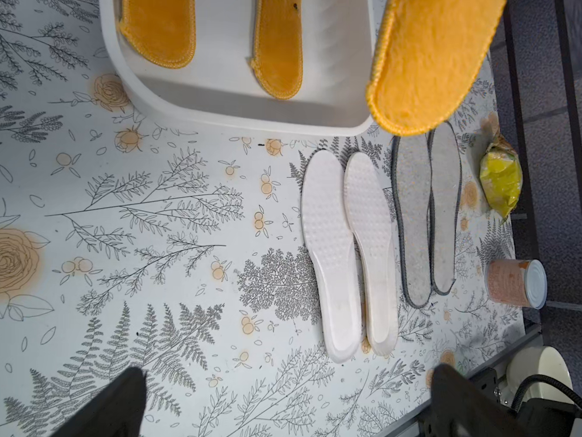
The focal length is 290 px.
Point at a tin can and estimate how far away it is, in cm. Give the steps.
Location: (516, 283)
Opposite edges: (515, 305), (517, 260)
Apparent size = sqrt((517 - 515)**2 + (305 - 260)**2) = 45 px
True size ~ 7.0 cm
Depth = focal length * true size / apparent size = 290 * 7.0 / 45 = 45.1 cm
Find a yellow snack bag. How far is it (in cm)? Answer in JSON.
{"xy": [500, 183], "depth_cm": 49.5}
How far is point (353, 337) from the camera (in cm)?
33.7
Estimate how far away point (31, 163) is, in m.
0.21
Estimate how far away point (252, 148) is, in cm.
30.5
